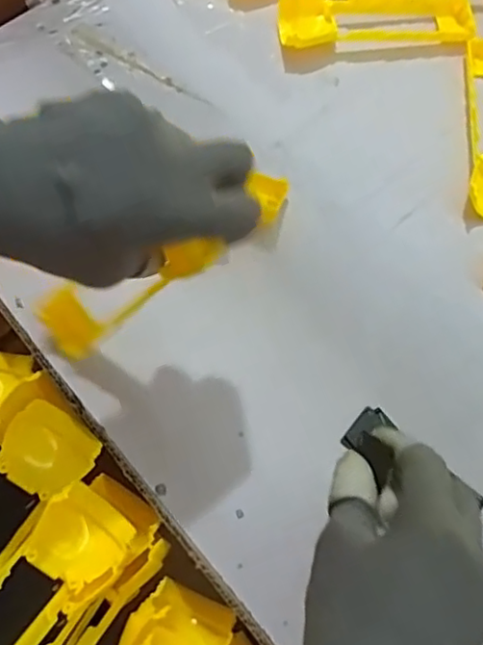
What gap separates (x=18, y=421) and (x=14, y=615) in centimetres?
10.2

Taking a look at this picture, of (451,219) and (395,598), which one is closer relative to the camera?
(395,598)

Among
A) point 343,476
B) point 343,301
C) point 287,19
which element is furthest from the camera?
point 287,19

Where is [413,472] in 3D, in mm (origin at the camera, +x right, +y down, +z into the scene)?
(81, 71, 293)

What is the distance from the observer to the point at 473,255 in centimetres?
45.0

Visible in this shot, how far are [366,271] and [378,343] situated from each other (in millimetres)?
54

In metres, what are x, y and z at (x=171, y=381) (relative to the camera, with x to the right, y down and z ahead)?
(-0.047, 0.039, 0.412)

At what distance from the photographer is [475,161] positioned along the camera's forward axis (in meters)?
0.455

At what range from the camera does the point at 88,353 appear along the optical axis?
404mm

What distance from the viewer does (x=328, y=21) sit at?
0.510m

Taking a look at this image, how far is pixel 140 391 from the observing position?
408mm

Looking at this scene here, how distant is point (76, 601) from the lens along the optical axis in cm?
33.8

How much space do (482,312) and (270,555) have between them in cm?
22.2

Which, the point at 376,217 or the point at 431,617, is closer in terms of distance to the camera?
the point at 431,617

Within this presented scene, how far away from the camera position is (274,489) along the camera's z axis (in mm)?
391

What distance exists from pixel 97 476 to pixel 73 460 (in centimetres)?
2.1

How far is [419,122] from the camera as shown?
19.47 inches

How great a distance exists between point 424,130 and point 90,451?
357 mm

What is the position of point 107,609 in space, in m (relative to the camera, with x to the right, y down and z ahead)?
(-0.078, 0.165, 0.361)

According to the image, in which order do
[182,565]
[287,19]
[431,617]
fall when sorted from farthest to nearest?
[287,19] > [182,565] > [431,617]

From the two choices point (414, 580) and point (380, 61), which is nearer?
point (414, 580)

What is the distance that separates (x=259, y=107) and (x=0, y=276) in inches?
9.55

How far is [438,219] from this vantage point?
462 millimetres
